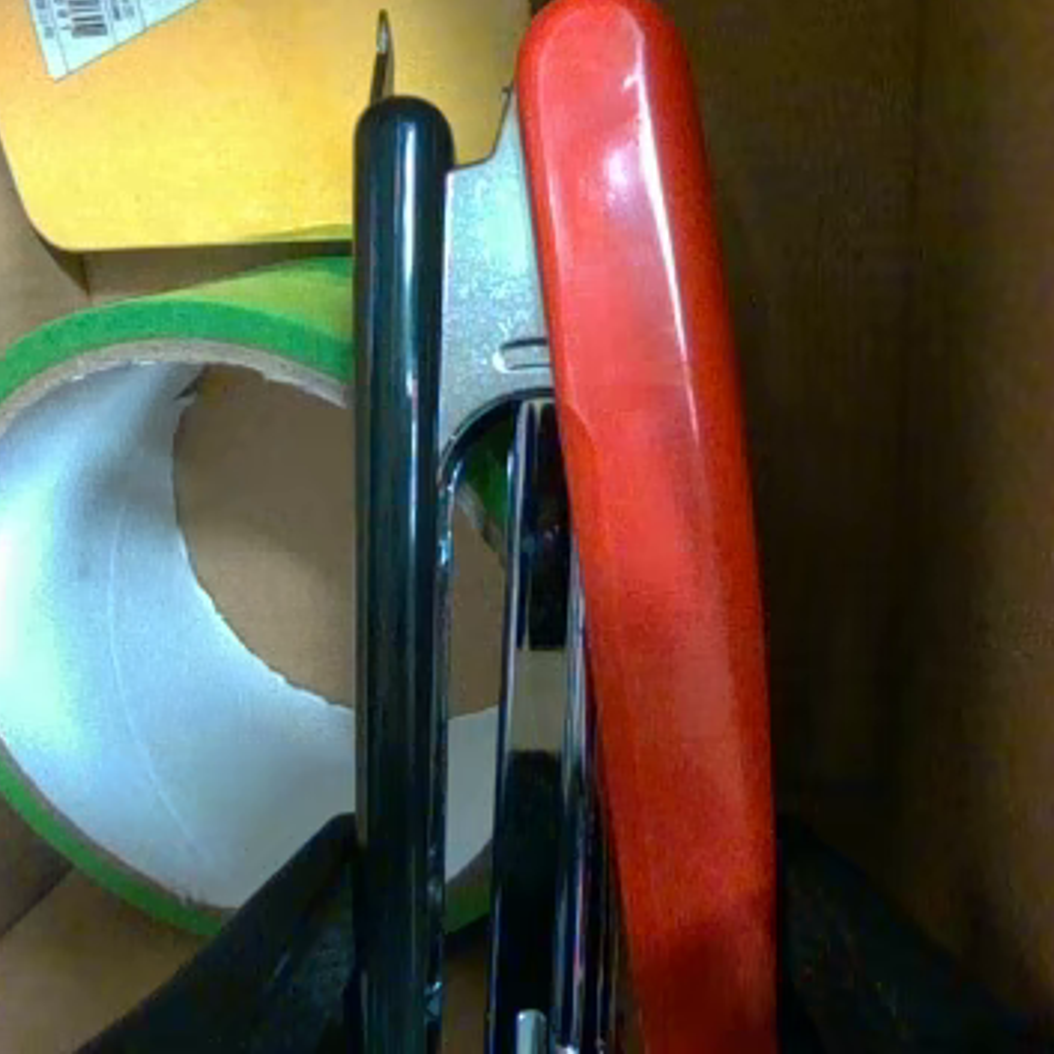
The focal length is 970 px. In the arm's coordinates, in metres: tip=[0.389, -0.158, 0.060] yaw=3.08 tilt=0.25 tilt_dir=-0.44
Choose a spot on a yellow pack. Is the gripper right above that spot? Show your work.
Yellow pack: at (171, 85)
Spot straight below the gripper: (570, 861)
Gap right in the picture: about -0.068 m
Gap up in the picture: about 0.073 m
Picture right, in the arm's axes = (cos(yaw), sin(yaw)) = (cos(3.08), sin(3.08)) = (-0.998, 0.062)
Picture up, in the arm's axes = (-sin(yaw), cos(yaw)) = (-0.062, -0.998)
Move = gap right * picture right + gap up * picture up = -0.068 * (-0.998, 0.062) + 0.073 * (-0.062, -0.998) = (0.063, -0.077) m
Target = tip + move = (0.389, -0.158) + (0.063, -0.077) = (0.452, -0.235) m
Distance to move = sqrt(0.063^2 + (-0.077)^2) = 0.099 m
Lined up (within 0.02 m)? 0.099 >= 0.02, so no
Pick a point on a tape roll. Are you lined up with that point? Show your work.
Tape roll: at (156, 750)
Spot straight below the gripper: (570, 861)
Gap right in the picture: about -0.070 m
Gap up in the picture: about -0.019 m (measured in the arm's xy plane; from this camera angle, the point appears above the landing spot)
Picture right, in the arm's axes = (cos(yaw), sin(yaw)) = (cos(3.08), sin(3.08)) = (-0.998, 0.062)
Picture up, in the arm's axes = (-sin(yaw), cos(yaw)) = (-0.062, -0.998)
Move = gap right * picture right + gap up * picture up = -0.070 * (-0.998, 0.062) + (-0.019) * (-0.062, -0.998) = (0.071, 0.015) m
Target = tip + move = (0.389, -0.158) + (0.071, 0.015) = (0.460, -0.143) m
Distance to move = sqrt(0.071^2 + 0.015^2) = 0.073 m
Lined up (within 0.02 m)? 0.073 >= 0.02, so no
